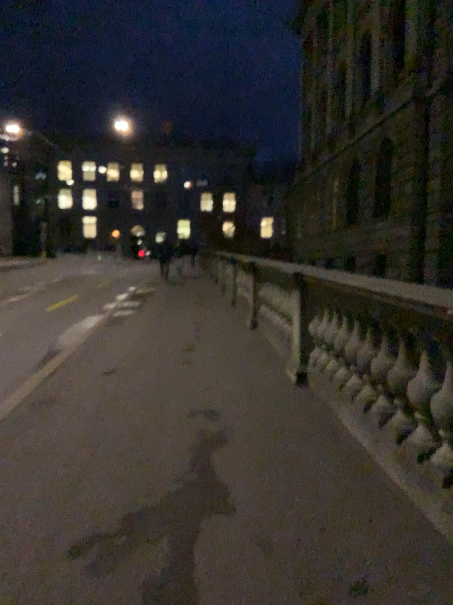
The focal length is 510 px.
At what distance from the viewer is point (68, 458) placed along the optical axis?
3176mm

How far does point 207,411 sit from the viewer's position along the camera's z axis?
3975 mm

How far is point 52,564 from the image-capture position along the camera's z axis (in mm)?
2125

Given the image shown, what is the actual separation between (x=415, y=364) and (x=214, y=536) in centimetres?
135

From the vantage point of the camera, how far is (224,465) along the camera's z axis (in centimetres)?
302

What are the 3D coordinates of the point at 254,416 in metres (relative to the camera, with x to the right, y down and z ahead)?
(0.22, 0.90, 3.84)

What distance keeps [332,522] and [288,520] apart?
21 cm

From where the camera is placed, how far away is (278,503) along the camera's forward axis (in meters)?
2.56

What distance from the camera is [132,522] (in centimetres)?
242

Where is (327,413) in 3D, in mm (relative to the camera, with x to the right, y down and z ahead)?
(773, 887, 3850)

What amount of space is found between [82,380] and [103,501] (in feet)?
7.96

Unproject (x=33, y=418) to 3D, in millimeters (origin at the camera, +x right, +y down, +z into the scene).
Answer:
(-1486, 943, 3936)

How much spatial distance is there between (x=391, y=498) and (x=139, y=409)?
216cm

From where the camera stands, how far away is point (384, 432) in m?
3.05

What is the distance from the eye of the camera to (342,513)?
96.3 inches

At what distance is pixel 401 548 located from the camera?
2.14m

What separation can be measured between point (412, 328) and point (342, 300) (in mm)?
1138
